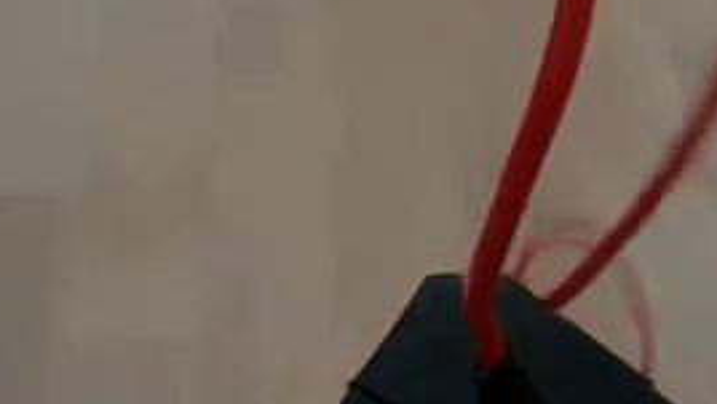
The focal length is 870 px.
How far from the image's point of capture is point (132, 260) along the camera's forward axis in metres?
0.283

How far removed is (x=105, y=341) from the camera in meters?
0.268

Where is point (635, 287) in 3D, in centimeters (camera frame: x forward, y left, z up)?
(26.8, -8.6, -2.6)

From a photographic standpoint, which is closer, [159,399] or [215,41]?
[159,399]

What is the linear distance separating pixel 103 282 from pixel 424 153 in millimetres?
114

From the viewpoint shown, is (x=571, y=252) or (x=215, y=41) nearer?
(x=571, y=252)

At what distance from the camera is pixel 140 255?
0.284 m

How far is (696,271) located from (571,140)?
6.2cm

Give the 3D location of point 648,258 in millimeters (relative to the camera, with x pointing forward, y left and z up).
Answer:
(274, -92, -18)

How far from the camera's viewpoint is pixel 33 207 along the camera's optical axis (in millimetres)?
296

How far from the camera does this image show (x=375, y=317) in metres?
0.268

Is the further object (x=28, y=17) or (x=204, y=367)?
(x=28, y=17)

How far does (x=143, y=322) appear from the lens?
27.1 cm

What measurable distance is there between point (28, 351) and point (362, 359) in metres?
0.101

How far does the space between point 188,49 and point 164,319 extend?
0.112 meters

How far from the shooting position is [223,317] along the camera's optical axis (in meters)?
0.270

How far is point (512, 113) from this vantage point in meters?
0.307

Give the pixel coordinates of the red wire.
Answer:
(490, 300)
